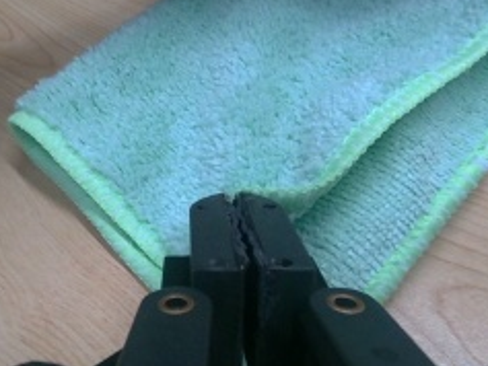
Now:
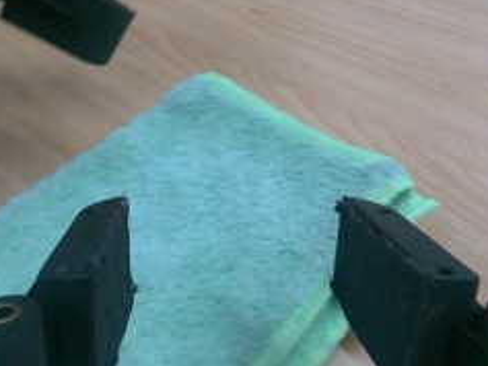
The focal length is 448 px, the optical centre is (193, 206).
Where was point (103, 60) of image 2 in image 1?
out of view
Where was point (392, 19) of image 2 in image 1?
out of view
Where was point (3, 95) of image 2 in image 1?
out of view
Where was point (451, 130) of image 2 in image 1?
out of view
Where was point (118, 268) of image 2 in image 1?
on the gripper
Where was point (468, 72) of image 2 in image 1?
out of view
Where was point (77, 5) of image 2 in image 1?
out of view
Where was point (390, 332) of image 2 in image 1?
on the gripper
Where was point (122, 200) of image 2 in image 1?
on the gripper
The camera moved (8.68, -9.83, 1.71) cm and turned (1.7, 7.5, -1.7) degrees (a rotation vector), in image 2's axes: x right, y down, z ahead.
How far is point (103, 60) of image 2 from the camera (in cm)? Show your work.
Same point in image 1: out of view, so can't triangulate
Depth by eye ≈ 17.1 cm
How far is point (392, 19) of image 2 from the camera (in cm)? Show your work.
Same point in image 1: out of view, so can't triangulate
Depth by eye ≈ 26.7 cm
